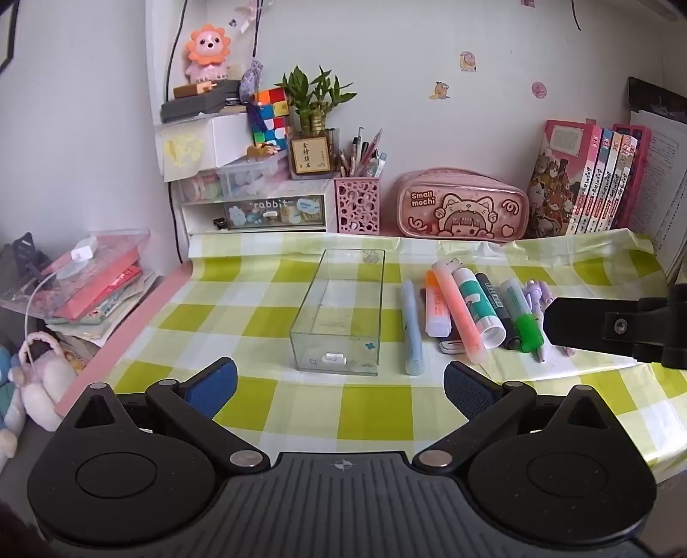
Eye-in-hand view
how much further back is point (513, 128) compared to point (206, 59)
[a] 0.04m
[b] 0.09m

b

Compute the depth of point (231, 237) in camera coordinates.
[a] 0.05m
[b] 0.10m
[c] 0.41m
[d] 0.20m

c

From where this photo was taken, how far away is point (179, 419)?
[a] 0.04m
[b] 0.07m

b

how far away is point (495, 436) from the camera in this shot
[a] 0.02m
[b] 0.07m
[c] 0.04m
[d] 0.01m

b

Distance of point (431, 358) from the lens?
[a] 0.28m
[b] 1.11m
[c] 0.56m
[d] 2.24m

a

Depth reading at point (395, 90)?
[a] 0.72m
[b] 1.88m
[c] 1.16m
[d] 0.45m

d

Give an estimate of the distance between point (395, 90) and point (231, 237).
[a] 0.35m
[b] 0.18m

a

